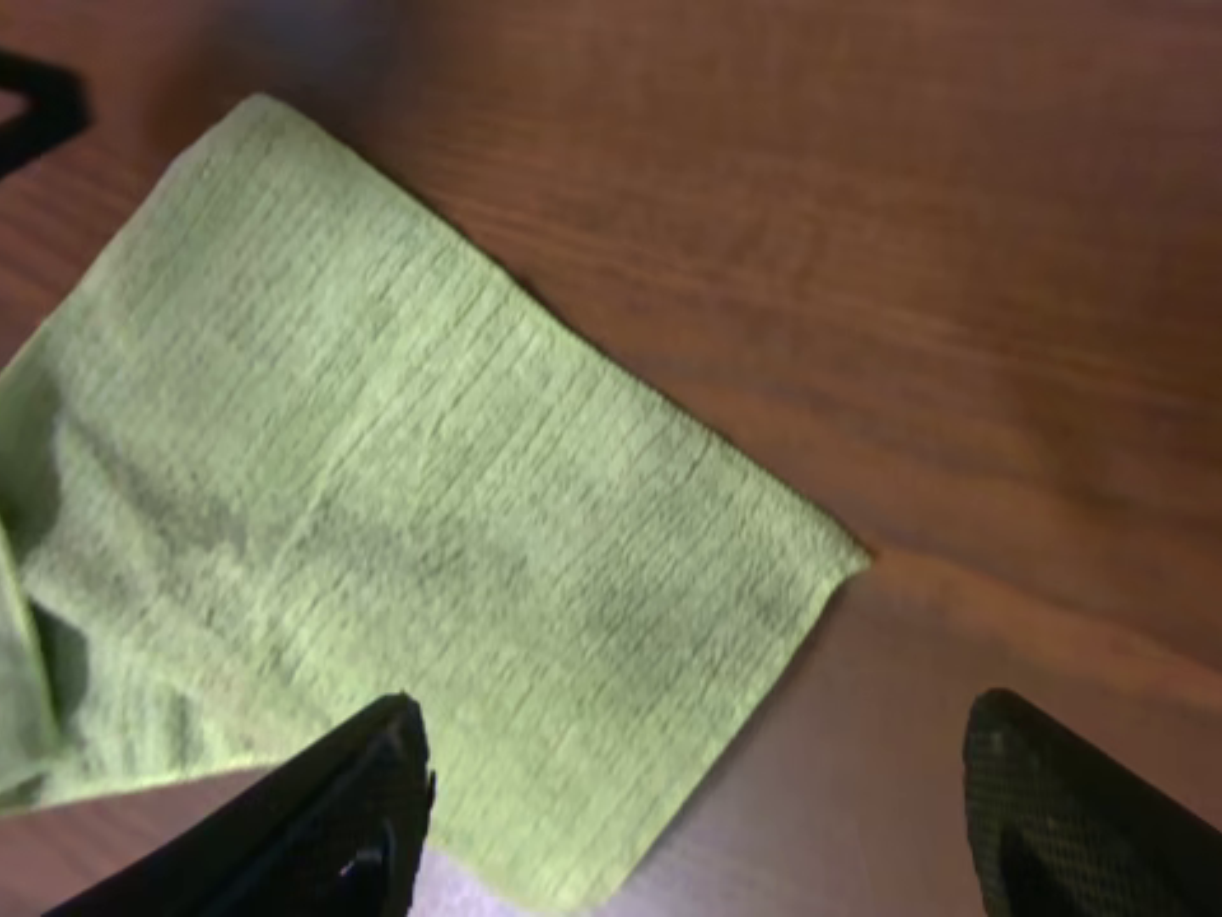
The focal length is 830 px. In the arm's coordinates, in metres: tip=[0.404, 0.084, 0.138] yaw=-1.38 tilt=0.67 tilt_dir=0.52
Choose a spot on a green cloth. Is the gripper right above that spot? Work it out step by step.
Green cloth: at (327, 495)
Spot straight below the gripper: (815, 675)
Gap right in the image: about -0.162 m
Gap up in the image: about 0.057 m
Image right, in the arm's axes = (cos(yaw), sin(yaw)) = (cos(-1.38), sin(-1.38)) = (0.190, -0.982)
Image up, in the arm's axes = (-sin(yaw), cos(yaw)) = (0.982, 0.190)
Move = gap right * image right + gap up * image up = -0.162 * (0.190, -0.982) + 0.057 * (0.982, 0.190) = (0.025, 0.170) m
Goal = tip + move = (0.404, 0.084) + (0.025, 0.170) = (0.429, 0.254) m
Length of the move = sqrt(0.025^2 + 0.170^2) = 0.172 m
Lined up (within 0.02 m)? 0.172 >= 0.02, so no
